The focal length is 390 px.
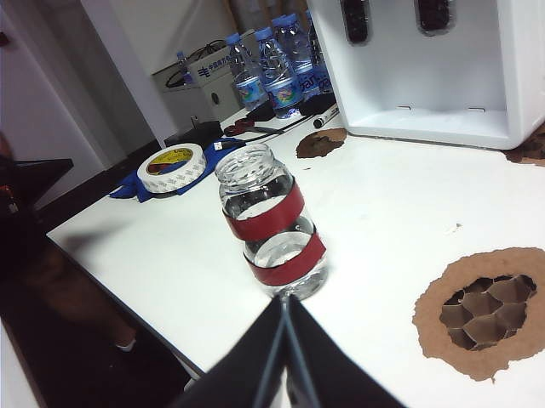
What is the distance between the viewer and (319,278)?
12.71 inches

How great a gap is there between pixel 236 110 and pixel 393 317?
199.0cm

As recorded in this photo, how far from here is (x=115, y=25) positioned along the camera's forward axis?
7.344 feet

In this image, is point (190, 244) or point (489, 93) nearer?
point (489, 93)

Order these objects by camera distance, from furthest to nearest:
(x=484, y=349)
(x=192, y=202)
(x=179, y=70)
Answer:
(x=179, y=70) → (x=192, y=202) → (x=484, y=349)

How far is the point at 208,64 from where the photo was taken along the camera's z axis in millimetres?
2000

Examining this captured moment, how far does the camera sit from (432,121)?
46.8 centimetres

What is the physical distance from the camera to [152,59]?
2.350 meters

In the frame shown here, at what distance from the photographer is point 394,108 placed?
0.540 meters

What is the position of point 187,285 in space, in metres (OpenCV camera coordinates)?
(-0.095, 0.088, 0.412)

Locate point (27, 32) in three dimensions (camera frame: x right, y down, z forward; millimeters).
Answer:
(-2194, -1499, 3397)

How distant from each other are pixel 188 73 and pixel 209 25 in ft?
2.064

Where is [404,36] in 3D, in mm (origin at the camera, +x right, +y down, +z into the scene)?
(148, -194, 452)

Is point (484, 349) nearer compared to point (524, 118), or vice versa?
point (484, 349)

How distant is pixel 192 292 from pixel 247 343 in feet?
1.101

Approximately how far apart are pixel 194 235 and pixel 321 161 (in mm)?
200

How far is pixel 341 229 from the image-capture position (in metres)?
0.389

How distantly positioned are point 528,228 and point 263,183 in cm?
20.8

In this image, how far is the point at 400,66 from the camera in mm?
487

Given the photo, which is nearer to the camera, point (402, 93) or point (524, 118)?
point (524, 118)

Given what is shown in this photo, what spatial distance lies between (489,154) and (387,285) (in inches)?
7.80

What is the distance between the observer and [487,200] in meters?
0.344

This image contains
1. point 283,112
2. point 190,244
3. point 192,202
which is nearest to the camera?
point 190,244
